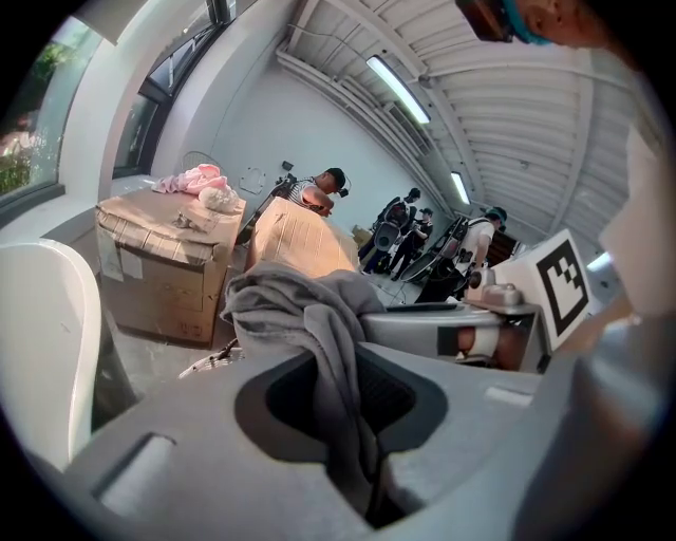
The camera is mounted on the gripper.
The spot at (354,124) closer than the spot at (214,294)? no
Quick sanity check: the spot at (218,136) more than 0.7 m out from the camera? yes
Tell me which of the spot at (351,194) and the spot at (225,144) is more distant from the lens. spot at (351,194)
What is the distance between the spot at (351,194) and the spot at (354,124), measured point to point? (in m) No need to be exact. 1.5
